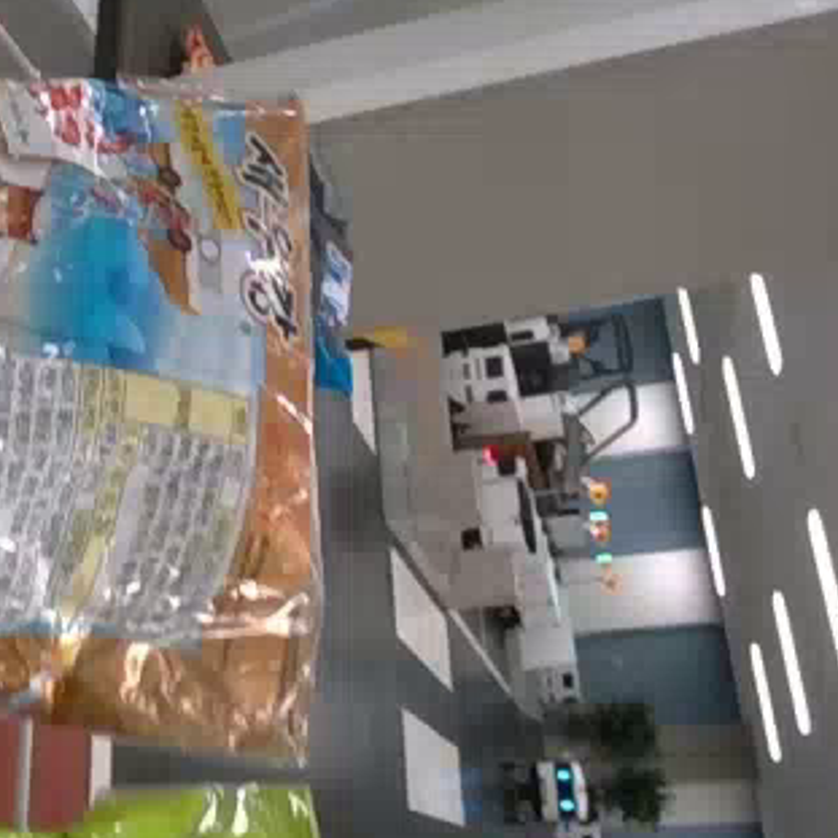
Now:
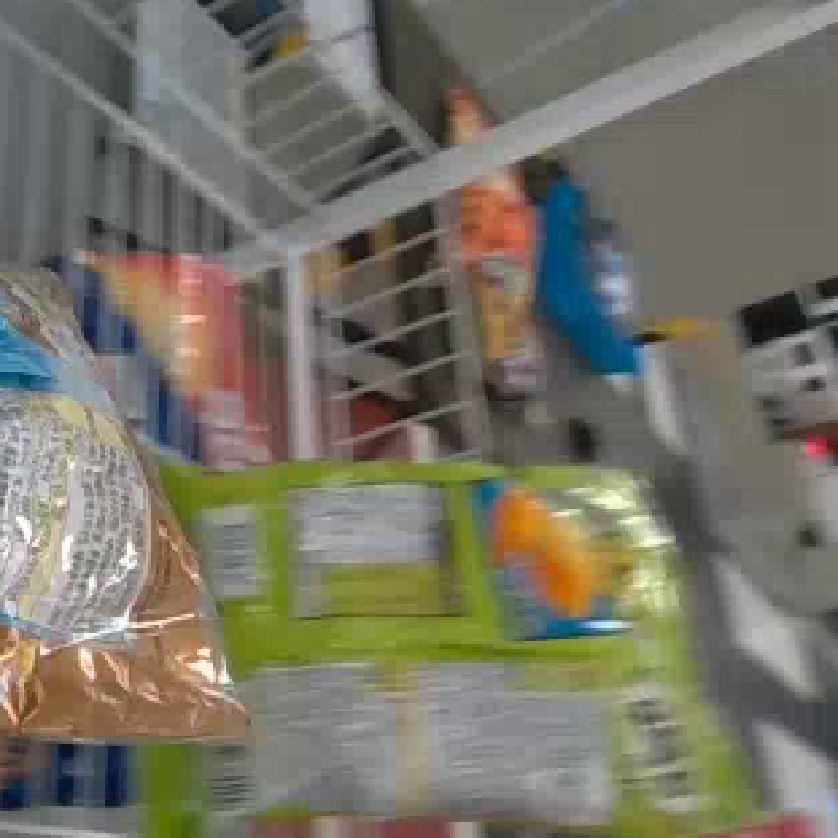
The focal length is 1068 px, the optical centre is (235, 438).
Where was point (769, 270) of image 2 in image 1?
[485, 296]
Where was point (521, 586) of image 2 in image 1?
out of view
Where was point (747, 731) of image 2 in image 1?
[391, 719]
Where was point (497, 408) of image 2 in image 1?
hidden
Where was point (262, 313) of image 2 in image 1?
out of view
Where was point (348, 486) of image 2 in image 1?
out of view
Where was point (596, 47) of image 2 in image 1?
[356, 24]
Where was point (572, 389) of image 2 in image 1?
hidden
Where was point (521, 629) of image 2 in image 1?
out of view
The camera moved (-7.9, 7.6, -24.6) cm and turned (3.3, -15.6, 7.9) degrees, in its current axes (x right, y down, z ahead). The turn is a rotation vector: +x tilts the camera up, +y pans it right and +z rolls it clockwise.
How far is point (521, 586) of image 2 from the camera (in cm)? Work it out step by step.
Match in image 1: out of view, so can't triangulate
Depth by eye: about 40.6 cm
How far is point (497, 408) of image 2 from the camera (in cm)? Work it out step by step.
Match in image 1: hidden, so can't triangulate
Depth by eye: about 138.1 cm
